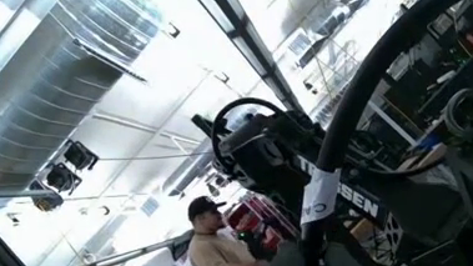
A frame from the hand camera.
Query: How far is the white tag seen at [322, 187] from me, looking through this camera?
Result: 10 cm
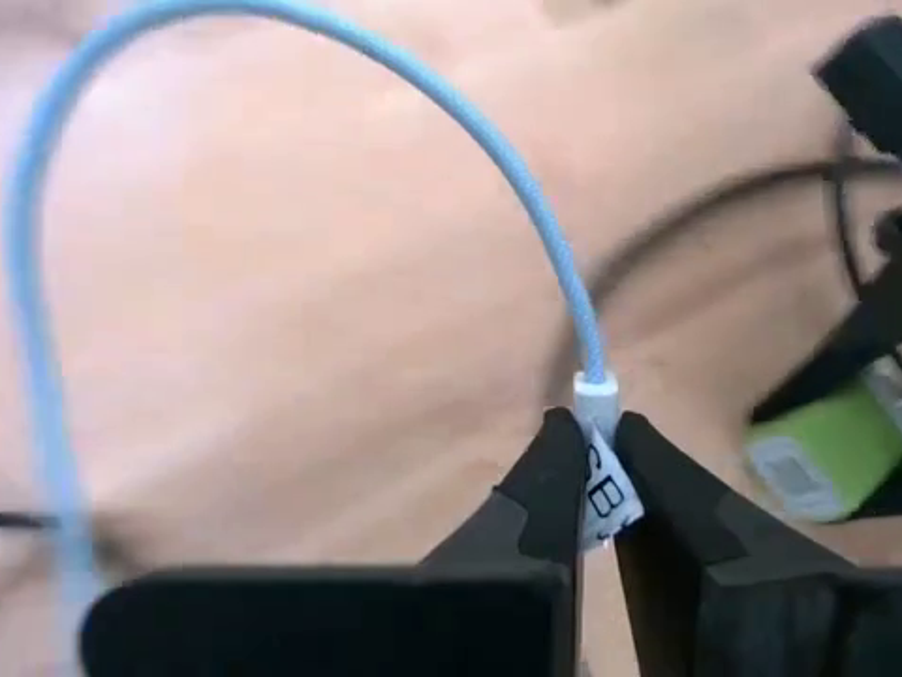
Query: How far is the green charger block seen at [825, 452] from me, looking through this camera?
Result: 18 cm
